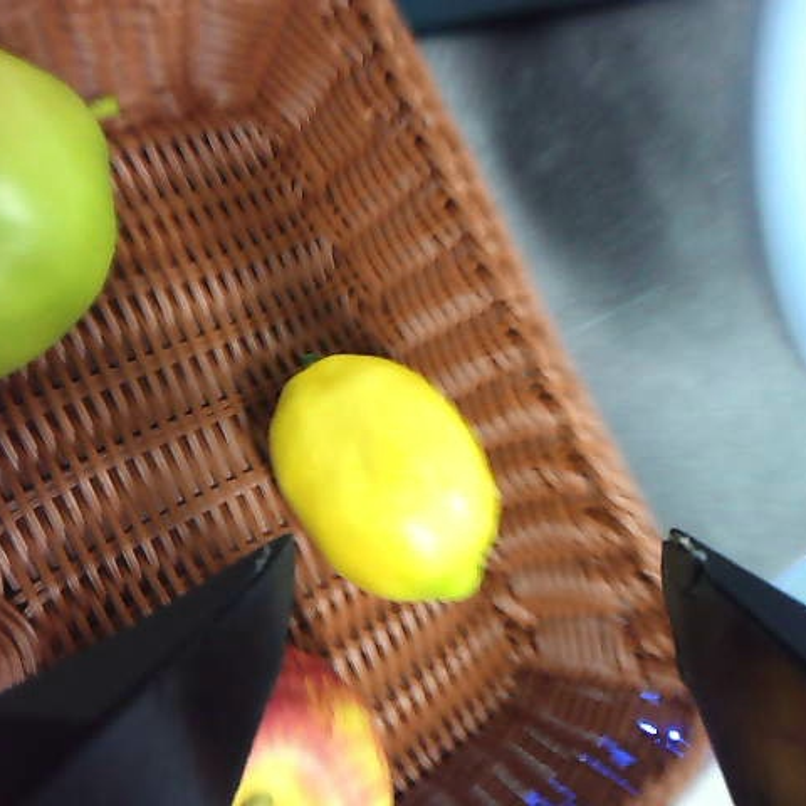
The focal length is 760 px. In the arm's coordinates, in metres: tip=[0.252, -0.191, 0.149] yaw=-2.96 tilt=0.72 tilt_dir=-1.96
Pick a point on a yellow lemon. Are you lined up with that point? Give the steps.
Yellow lemon: pixel (387, 476)
Going straight down, the gripper lands at: (350, 566)
Offset right in the image ≈ 0.005 m
Offset up in the image ≈ 0.023 m
Image right, in the arm's axes = (cos(yaw), sin(yaw)) = (cos(-2.96), sin(-2.96)) = (-0.984, -0.181)
Image up, in the arm's axes = (-sin(yaw), cos(yaw)) = (0.181, -0.984)
Move = offset right · image right + offset up · image up = 0.005 · (-0.984, -0.181) + 0.023 · (0.181, -0.984) = (-0.001, -0.024) m
Goal = tip + move = (0.252, -0.191) + (-0.001, -0.024) = (0.251, -0.215) m
Distance to move = √((-0.001)² + (-0.024)²) = 0.024 m
Lined up (within 0.02 m)? 0.024 ≥ 0.02, so no
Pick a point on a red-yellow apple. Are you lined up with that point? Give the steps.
Red-yellow apple: pixel (319, 739)
Going straight down, the gripper lands at: (350, 566)
Offset right in the image ≈ -0.011 m
Offset up in the image ≈ -0.040 m
Image right, in the arm's axes = (cos(yaw), sin(yaw)) = (cos(-2.96), sin(-2.96)) = (-0.984, -0.181)
Image up, in the arm's axes = (-sin(yaw), cos(yaw)) = (0.181, -0.984)
Move = offset right · image right + offset up · image up = -0.011 · (-0.984, -0.181) + (-0.040) · (0.181, -0.984) = (0.004, 0.041) m
Goal = tip + move = (0.252, -0.191) + (0.004, 0.041) = (0.256, -0.150) m
Distance to move = √(0.004² + 0.041²) = 0.041 m
Lined up (within 0.02 m)? 0.041 ≥ 0.02, so no
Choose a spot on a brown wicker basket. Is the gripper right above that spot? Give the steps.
Brown wicker basket: pixel (202, 252)
Going straight down, the gripper lands at: (350, 566)
Offset right in the image ≈ -0.041 m
Offset up in the image ≈ 0.098 m
Image right, in the arm's axes = (cos(yaw), sin(yaw)) = (cos(-2.96), sin(-2.96)) = (-0.984, -0.181)
Image up, in the arm's axes = (-sin(yaw), cos(yaw)) = (0.181, -0.984)
Move = offset right · image right + offset up · image up = -0.041 · (-0.984, -0.181) + 0.098 · (0.181, -0.984) = (0.058, -0.089) m
Goal = tip + move = (0.252, -0.191) + (0.058, -0.089) = (0.310, -0.280) m
Distance to move = √(0.058² + (-0.089)²) = 0.106 m
Lined up (within 0.02 m)? 0.106 ≥ 0.02, so no
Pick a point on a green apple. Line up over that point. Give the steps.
Green apple: pixel (7, 209)
Going straight down, the gripper lands at: (350, 566)
Offset right in the image ≈ -0.085 m
Offset up in the image ≈ 0.075 m
Image right, in the arm's axes = (cos(yaw), sin(yaw)) = (cos(-2.96), sin(-2.96)) = (-0.984, -0.181)
Image up, in the arm's axes = (-sin(yaw), cos(yaw)) = (0.181, -0.984)
Move = offset right · image right + offset up · image up = -0.085 · (-0.984, -0.181) + 0.075 · (0.181, -0.984) = (0.097, -0.058) m
Goal = tip + move = (0.252, -0.191) + (0.097, -0.058) = (0.349, -0.249) m
Distance to move = √(0.097² + (-0.058)²) = 0.113 m
Lined up to begin with (within 0.02 m)? 0.113 ≥ 0.02, so no
